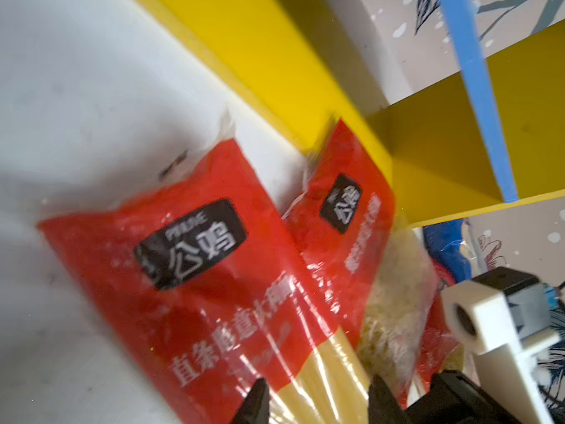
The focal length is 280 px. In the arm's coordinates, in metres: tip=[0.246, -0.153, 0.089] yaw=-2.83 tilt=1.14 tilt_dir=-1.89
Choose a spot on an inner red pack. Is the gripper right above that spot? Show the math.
Inner red pack: pixel (187, 265)
Going straight down, the gripper lands at: (233, 380)
Gap right in the image: about -0.027 m
Gap up in the image: about 0.040 m
Image right, in the arm's axes = (cos(yaw), sin(yaw)) = (cos(-2.83), sin(-2.83)) = (-0.952, -0.307)
Image up, in the arm's axes = (-sin(yaw), cos(yaw)) = (0.307, -0.952)
Move = gap right * image right + gap up * image up = -0.027 * (-0.952, -0.307) + 0.040 * (0.307, -0.952) = (0.038, -0.030) m
New position = tip + move = (0.246, -0.153) + (0.038, -0.030) = (0.284, -0.183) m
Distance to move = sqrt(0.038^2 + (-0.030)^2) = 0.048 m
Lined up (within 0.02 m)? 0.048 >= 0.02, so no
